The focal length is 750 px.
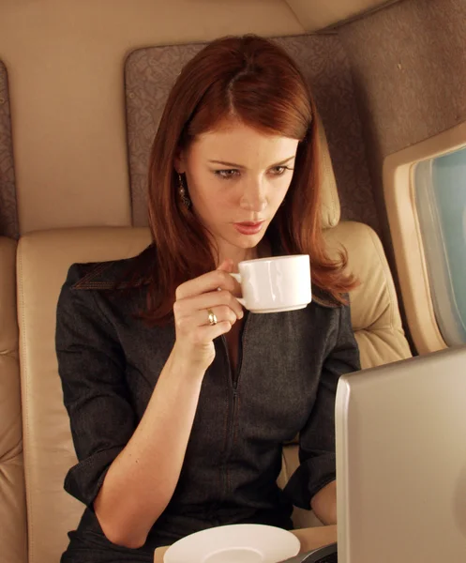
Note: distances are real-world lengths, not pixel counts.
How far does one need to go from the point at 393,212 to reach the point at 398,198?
0.14 feet

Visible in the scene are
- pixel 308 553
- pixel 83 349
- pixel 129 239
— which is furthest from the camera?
pixel 129 239

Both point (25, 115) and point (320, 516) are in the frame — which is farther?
point (25, 115)

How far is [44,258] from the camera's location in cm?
161

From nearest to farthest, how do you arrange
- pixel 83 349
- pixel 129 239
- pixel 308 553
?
pixel 308 553, pixel 83 349, pixel 129 239

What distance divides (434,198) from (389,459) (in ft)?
3.95

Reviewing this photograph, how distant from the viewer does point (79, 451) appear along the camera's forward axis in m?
1.32

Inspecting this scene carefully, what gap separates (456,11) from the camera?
4.66 feet

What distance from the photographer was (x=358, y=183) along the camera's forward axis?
6.45ft

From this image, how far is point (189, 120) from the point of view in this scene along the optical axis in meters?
1.33

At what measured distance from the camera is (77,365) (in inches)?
53.1

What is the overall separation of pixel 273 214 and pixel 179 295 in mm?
350

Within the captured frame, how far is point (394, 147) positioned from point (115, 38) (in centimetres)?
72

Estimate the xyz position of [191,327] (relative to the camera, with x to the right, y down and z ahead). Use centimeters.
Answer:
(-6, 7, 106)

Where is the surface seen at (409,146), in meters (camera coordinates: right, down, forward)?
(0.40, -0.30, 1.69)

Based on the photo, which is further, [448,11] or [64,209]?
[64,209]

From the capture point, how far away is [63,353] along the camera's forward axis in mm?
1373

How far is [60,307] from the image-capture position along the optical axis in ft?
4.64

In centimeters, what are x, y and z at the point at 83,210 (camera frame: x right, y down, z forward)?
(-36, -17, 181)

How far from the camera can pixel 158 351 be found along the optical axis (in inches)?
54.6

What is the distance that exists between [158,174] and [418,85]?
63 cm

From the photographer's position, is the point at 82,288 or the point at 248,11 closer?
the point at 82,288

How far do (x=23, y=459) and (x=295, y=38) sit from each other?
120 centimetres
